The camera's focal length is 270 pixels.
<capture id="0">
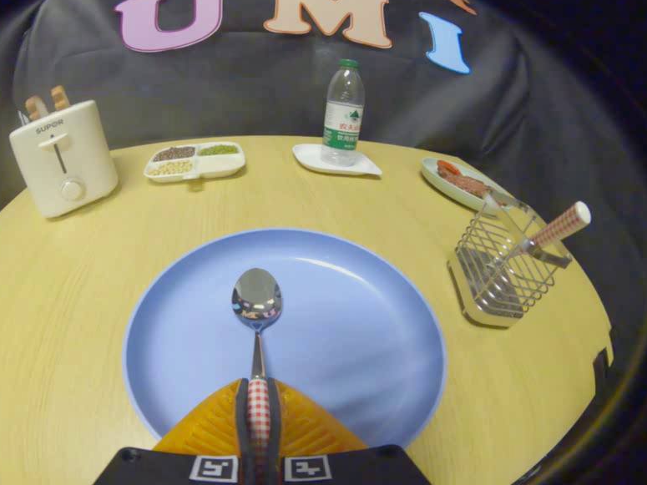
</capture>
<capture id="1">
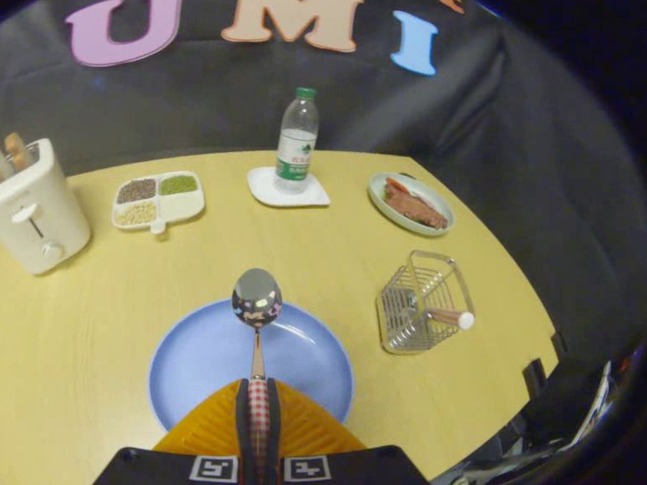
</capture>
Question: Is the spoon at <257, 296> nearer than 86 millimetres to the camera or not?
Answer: no

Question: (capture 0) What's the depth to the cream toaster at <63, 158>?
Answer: It's roughly 200 millimetres from the lens.

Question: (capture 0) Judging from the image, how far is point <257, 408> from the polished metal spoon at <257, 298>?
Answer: Close to 94 millimetres.

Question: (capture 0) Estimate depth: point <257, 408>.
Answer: I'd say 97 millimetres.

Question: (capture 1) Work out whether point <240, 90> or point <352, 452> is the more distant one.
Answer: My answer is point <240, 90>.

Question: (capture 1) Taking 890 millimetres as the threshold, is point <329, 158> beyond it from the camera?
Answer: no

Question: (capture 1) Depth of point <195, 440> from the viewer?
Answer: Somewhere near 64 millimetres.

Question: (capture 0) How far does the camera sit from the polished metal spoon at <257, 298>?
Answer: Approximately 180 millimetres.

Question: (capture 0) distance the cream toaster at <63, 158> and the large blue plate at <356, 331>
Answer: About 379 millimetres.

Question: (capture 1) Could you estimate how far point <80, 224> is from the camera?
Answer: It's roughly 273 millimetres from the lens.

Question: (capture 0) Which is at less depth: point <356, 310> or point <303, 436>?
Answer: Pretty sure it's point <303, 436>.

